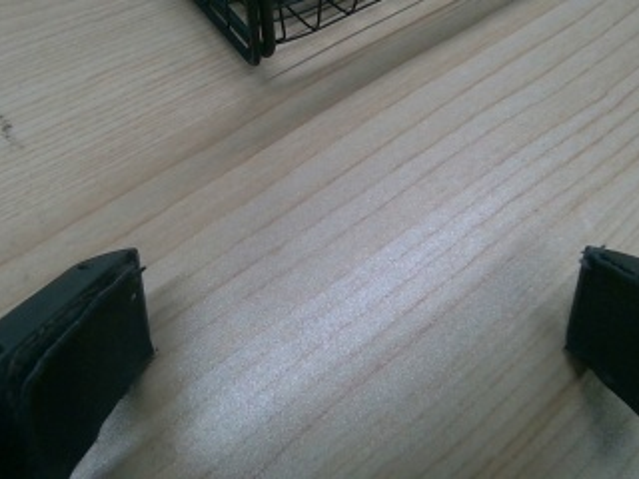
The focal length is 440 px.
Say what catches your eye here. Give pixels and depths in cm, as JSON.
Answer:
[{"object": "basket", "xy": [288, 24], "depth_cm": 14.2}]

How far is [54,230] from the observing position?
0.356ft

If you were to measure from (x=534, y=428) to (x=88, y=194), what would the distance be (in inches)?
4.69

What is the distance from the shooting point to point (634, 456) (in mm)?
87

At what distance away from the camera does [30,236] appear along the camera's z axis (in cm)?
10.8

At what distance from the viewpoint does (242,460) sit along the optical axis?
0.086m

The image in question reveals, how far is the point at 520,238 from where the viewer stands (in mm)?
108

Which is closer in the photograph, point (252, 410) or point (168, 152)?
point (252, 410)

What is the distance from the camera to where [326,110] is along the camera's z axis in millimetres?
126

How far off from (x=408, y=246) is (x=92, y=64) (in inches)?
4.42

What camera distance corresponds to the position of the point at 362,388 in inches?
3.64

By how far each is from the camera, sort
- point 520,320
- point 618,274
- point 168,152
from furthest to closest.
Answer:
point 168,152 > point 520,320 > point 618,274

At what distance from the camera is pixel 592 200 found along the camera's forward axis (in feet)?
0.372

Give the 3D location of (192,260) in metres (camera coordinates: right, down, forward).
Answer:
(-0.031, 0.005, 0.105)

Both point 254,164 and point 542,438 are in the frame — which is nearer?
point 542,438

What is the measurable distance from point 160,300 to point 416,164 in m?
0.074

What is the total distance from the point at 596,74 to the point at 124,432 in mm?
160

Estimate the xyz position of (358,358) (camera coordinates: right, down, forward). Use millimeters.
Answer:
(8, 26, 95)
